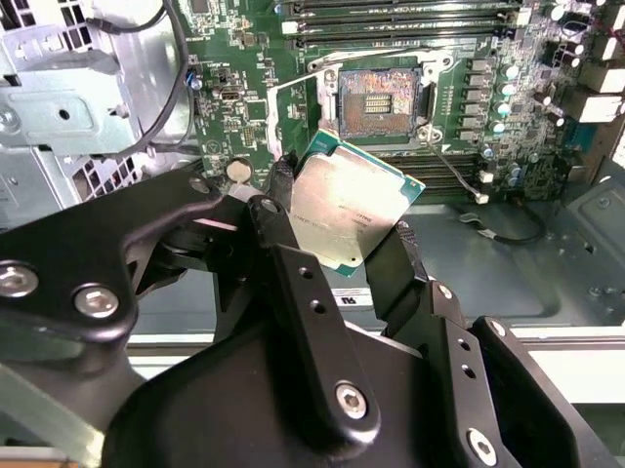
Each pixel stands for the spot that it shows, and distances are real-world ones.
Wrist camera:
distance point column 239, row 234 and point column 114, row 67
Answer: They're about 16.7 centimeters apart.
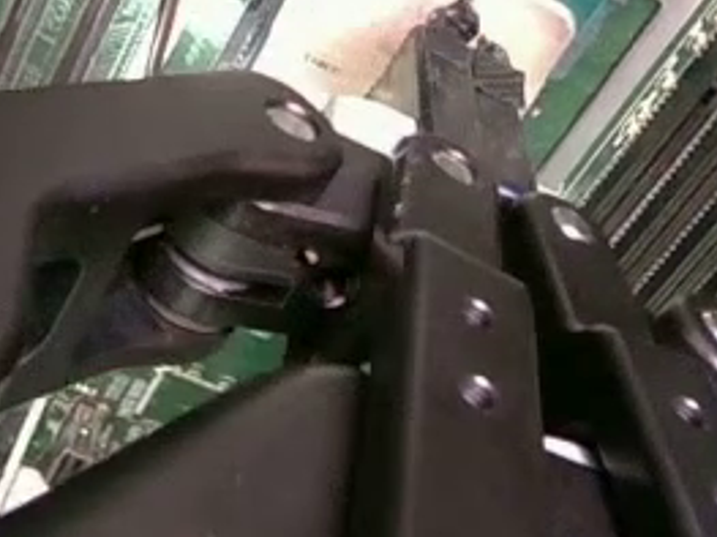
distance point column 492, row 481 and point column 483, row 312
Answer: They're about 2.2 centimeters apart.
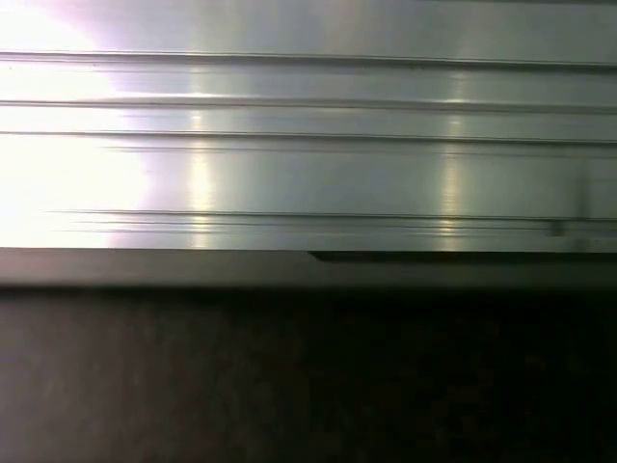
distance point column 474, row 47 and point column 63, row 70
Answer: They're about 21.0 centimeters apart.
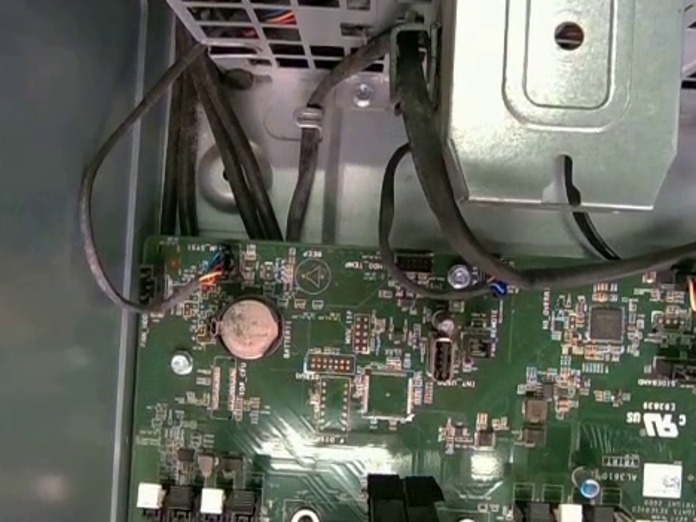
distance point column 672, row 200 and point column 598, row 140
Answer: They're about 11.6 centimeters apart.
